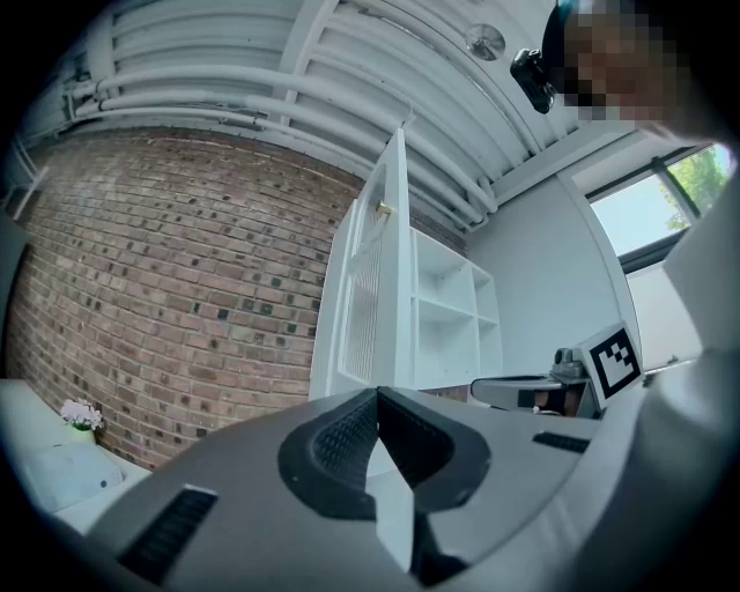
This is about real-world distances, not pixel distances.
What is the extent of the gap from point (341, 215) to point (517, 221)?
139.6cm

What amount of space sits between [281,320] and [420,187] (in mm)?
1238

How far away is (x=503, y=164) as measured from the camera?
107.5cm

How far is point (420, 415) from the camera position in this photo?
2.73 inches

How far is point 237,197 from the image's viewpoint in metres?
0.65

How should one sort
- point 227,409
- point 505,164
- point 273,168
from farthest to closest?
point 505,164, point 273,168, point 227,409

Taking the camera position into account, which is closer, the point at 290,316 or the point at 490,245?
the point at 290,316

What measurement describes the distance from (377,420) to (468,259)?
1.73 metres

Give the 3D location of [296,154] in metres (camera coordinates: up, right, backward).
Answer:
(0.920, -0.486, -0.883)

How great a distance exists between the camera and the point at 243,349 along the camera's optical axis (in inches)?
21.56

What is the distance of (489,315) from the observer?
947 millimetres

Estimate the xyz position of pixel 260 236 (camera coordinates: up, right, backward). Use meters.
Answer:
(0.271, -0.497, -0.677)

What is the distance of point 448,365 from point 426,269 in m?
0.55

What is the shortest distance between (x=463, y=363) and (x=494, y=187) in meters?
1.52

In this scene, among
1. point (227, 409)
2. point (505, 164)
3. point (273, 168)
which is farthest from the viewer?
point (505, 164)

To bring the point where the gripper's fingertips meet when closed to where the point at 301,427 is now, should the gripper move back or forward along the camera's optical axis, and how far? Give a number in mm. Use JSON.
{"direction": "back", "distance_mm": 50}

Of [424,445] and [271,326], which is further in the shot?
[271,326]

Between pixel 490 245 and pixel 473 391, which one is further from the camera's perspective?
pixel 490 245

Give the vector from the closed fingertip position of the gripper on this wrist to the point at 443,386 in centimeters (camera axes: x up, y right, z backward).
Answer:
(-26.6, 24.4, -44.5)

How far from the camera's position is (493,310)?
3.086 ft

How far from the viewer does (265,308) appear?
0.62m

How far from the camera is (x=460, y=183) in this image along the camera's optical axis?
98.9 centimetres

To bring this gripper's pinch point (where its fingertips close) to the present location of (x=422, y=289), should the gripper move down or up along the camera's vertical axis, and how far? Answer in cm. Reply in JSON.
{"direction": "up", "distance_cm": 9.6}

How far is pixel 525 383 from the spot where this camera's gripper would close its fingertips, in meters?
0.17

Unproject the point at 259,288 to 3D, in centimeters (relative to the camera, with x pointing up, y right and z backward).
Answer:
(3.5, -45.4, -63.1)

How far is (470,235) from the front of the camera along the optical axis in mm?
1531

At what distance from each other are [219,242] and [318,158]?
842 mm
